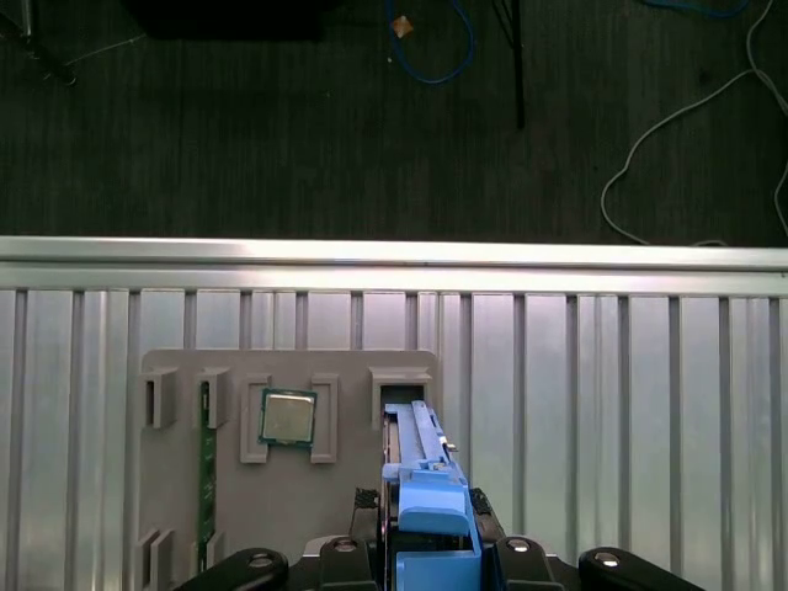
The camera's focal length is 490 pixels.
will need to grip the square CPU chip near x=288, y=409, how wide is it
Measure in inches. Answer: roughly 1.4 in
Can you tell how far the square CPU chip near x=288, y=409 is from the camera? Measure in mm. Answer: roughly 328 mm
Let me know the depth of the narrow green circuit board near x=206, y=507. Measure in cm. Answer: roughly 32.1 cm
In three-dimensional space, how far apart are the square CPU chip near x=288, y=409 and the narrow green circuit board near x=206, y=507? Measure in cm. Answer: roughly 8.4 cm
